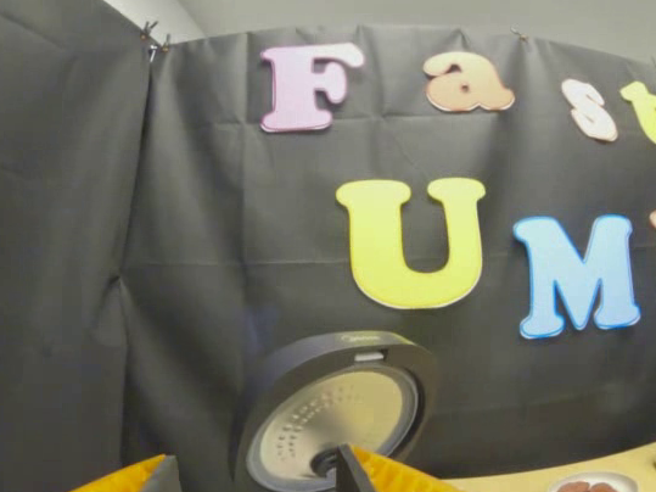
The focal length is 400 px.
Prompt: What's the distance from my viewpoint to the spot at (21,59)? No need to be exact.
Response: 57 centimetres

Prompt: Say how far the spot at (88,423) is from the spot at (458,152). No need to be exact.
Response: 114 centimetres

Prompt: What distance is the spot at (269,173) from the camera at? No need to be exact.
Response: 95 centimetres

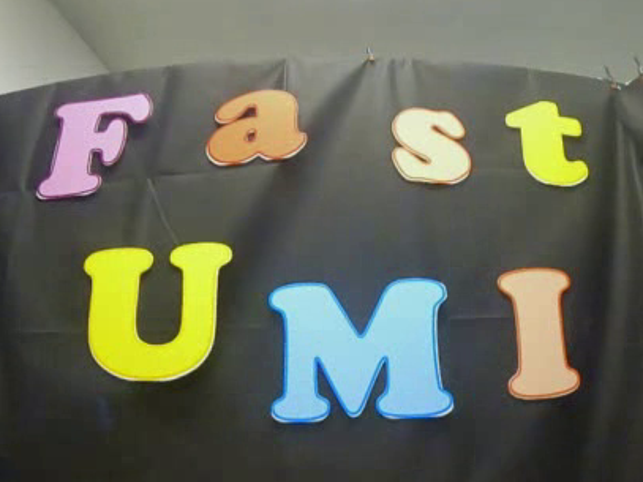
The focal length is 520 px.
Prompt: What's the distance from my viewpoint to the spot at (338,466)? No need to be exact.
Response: 90 centimetres

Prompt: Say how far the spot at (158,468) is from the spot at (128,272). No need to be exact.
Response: 48 centimetres

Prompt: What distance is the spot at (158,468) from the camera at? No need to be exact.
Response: 92 centimetres

